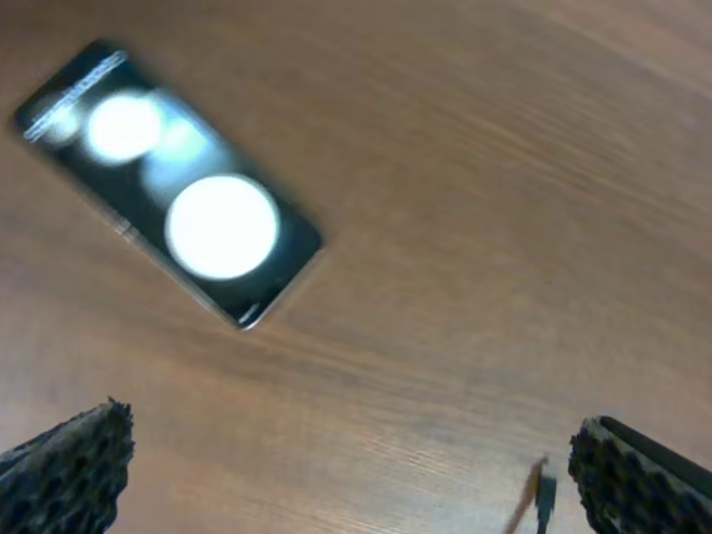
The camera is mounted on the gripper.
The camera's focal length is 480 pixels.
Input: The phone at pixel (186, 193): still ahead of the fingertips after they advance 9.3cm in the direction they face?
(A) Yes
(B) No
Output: A
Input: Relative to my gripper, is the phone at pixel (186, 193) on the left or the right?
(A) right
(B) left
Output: B
